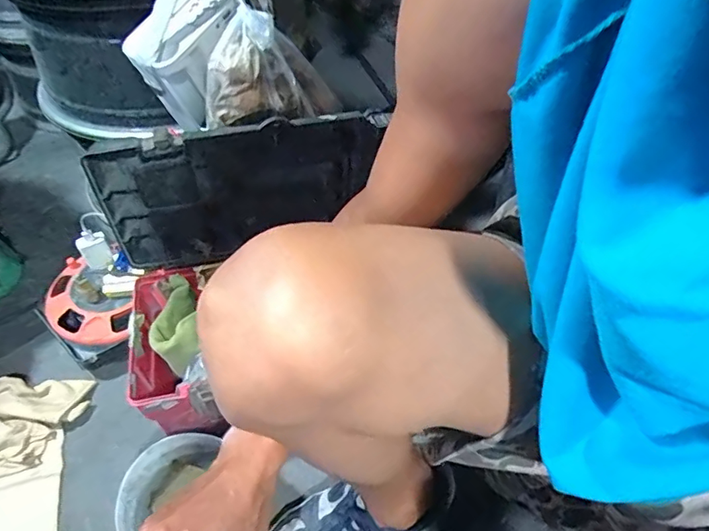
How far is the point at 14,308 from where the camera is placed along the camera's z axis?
0.863 m

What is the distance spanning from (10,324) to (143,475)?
43.9 cm

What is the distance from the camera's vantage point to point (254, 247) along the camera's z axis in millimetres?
245

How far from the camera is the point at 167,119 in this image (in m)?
0.803

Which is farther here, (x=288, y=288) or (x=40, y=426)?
(x=40, y=426)

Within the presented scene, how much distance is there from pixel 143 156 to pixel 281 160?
15.6 cm

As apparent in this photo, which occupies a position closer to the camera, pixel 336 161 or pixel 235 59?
pixel 235 59

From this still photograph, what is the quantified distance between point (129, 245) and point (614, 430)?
0.595 m

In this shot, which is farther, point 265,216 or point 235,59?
point 265,216

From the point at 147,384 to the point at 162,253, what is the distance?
0.187m

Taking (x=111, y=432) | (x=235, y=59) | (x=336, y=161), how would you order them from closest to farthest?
(x=235, y=59) → (x=336, y=161) → (x=111, y=432)

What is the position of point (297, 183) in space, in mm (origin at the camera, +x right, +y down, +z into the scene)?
(-75, -106, 647)

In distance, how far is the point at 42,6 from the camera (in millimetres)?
670

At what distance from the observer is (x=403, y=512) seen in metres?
0.514

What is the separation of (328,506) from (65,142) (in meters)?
1.148

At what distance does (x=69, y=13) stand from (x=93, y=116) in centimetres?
16.5

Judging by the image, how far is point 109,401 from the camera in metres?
0.733

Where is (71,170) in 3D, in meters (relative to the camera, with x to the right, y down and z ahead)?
(-0.675, -0.227, 1.163)

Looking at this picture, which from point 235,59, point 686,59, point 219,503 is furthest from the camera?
point 235,59

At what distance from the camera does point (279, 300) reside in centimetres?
21.7

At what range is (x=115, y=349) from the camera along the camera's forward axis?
0.755 meters

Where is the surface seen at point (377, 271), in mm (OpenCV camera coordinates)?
(10, 3, 237)

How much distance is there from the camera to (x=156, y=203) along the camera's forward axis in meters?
0.615
